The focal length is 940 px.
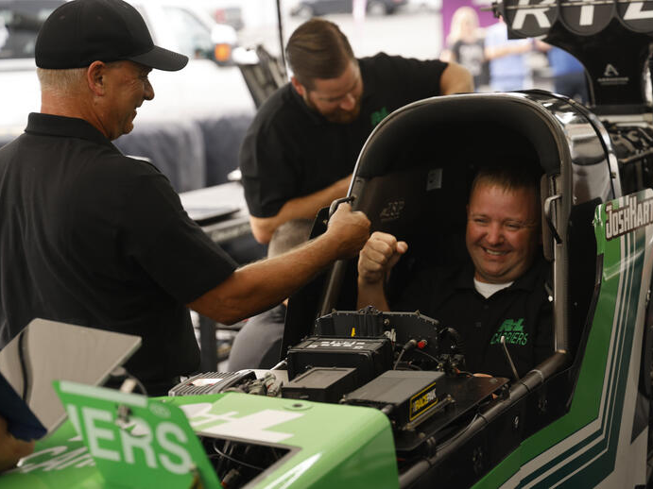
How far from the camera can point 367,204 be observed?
299cm

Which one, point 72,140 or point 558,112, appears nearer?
point 72,140

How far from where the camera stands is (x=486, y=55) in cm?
1255

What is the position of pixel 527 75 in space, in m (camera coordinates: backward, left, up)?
(-13.10, -2.81, 2.36)

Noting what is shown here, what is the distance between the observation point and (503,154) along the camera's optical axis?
129 inches

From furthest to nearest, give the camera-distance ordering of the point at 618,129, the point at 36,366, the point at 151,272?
the point at 618,129 → the point at 151,272 → the point at 36,366

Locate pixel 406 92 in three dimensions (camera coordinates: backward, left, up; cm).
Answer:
(-419, -36, 68)

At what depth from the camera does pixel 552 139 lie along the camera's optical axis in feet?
8.75

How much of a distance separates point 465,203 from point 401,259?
0.33 metres

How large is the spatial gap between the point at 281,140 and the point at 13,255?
5.95 ft

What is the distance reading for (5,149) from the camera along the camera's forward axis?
2.41 metres

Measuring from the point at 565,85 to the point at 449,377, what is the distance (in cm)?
898

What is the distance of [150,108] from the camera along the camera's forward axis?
29.3 ft

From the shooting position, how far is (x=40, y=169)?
89.5 inches

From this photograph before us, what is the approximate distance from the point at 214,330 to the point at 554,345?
2.56 m

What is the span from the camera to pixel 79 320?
2294 mm

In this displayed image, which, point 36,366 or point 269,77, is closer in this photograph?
point 36,366

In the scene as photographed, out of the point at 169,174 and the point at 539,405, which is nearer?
the point at 539,405

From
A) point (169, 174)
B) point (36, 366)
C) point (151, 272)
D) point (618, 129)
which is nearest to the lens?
point (36, 366)

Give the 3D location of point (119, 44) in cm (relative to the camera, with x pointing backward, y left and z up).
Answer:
(-229, 50, 49)

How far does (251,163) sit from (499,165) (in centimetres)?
135

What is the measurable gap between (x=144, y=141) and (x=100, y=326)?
21.2ft

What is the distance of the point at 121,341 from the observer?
1.64m
